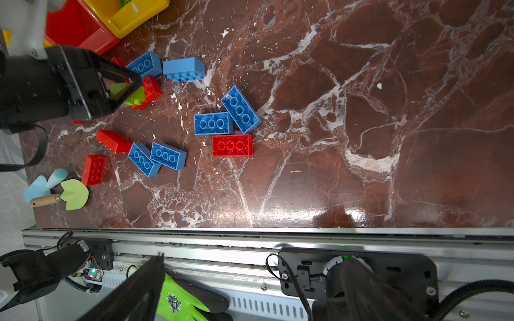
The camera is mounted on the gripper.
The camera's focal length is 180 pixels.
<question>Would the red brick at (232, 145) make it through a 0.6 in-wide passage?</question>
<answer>No</answer>
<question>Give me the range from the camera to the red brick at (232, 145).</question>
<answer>About 29.3 cm</answer>
